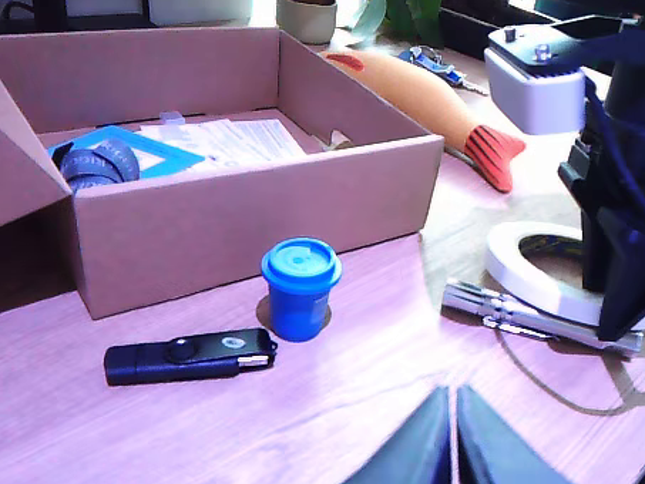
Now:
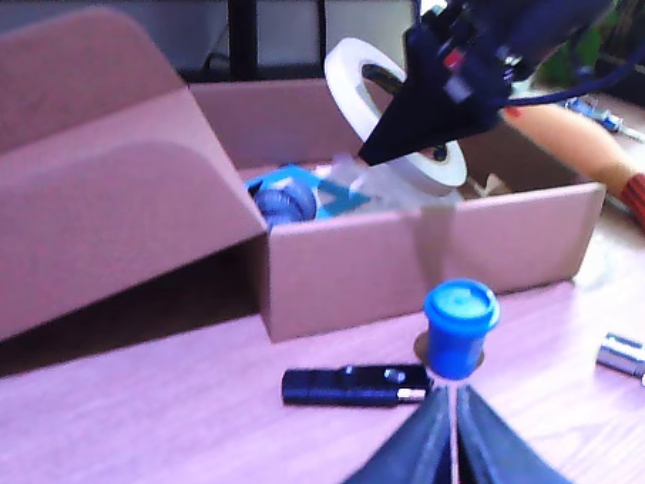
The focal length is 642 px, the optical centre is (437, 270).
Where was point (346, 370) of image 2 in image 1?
[178, 342]
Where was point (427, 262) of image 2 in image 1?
[264, 222]
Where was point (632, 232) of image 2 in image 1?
[475, 183]
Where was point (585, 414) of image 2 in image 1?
[432, 362]
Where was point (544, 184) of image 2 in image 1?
[387, 137]
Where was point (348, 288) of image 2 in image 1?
[176, 254]
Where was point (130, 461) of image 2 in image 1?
out of view
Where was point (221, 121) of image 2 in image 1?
[19, 77]
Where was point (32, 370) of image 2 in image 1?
out of view
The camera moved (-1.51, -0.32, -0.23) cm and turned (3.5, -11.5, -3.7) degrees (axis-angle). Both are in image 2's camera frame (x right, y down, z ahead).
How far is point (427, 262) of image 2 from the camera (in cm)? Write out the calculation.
Same point in image 1: (264, 222)
Lens distortion: small
Without the rotation = (264, 222) rotated by (-3.5, 11.5, 3.7) degrees = (399, 256)
Disparity in x = 399 - 427 = -28 px
Pixels from centre = 399 - 437 = -38 px
Depth = (focal length × move right - pixels from centre × move ahead) / disparity = (642 × (-1.51) - (-38) × (-0.23)) / (-28) = (-969.42 - 8.74) / (-28) = -978.16 / (-28) = 34.9 cm
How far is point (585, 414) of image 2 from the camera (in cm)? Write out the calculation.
Same point in image 1: (432, 362)
Lens distortion: small
Without the rotation = (432, 362) rotated by (-3.5, 11.5, 3.7) degrees = (556, 408)
Disparity in x = 556 - 585 = -29 px
Pixels from centre = 556 - 437 = 119 px
Depth = (focal length × move right - pixels from centre × move ahead) / disparity = (642 × (-1.51) - 119 × (-0.23)) / (-29) = (-969.42 - (-27.37)) / (-29) = -942.05 / (-29) = 32.5 cm
